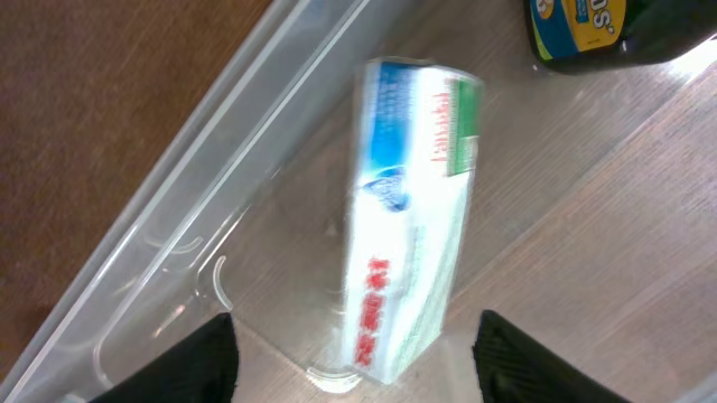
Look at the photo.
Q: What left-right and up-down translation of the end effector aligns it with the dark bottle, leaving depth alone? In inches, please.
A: 2.9 to the right, 2.8 up
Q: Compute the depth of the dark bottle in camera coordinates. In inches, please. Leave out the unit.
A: 4.5
